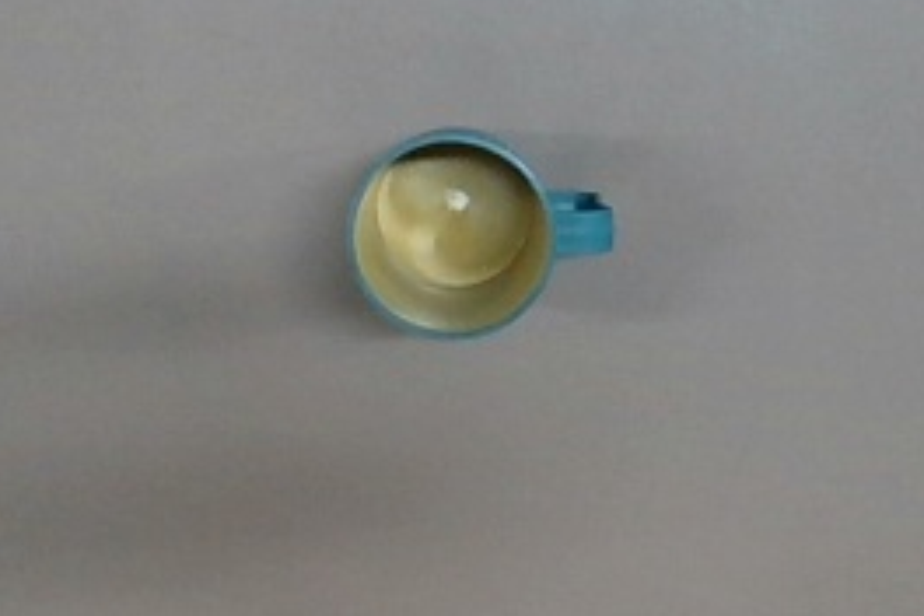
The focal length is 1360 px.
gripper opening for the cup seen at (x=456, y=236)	0.090 meters
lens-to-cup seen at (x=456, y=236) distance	0.622 meters
